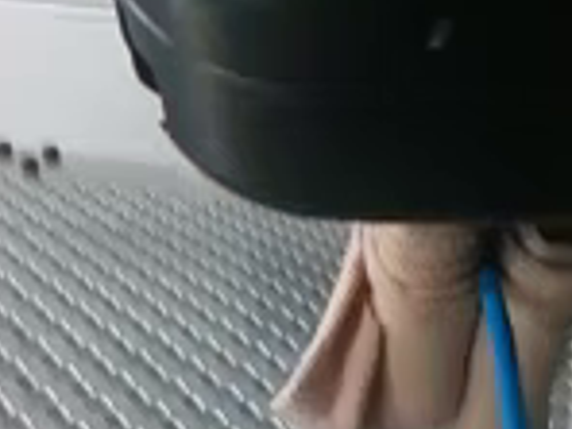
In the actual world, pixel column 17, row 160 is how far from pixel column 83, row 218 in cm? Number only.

11.8

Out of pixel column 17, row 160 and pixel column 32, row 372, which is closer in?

pixel column 32, row 372

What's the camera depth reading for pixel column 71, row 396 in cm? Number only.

41.4

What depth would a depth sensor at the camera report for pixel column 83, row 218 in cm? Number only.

60.4

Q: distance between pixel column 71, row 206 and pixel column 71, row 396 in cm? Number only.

22.1

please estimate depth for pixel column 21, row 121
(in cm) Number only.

121.7

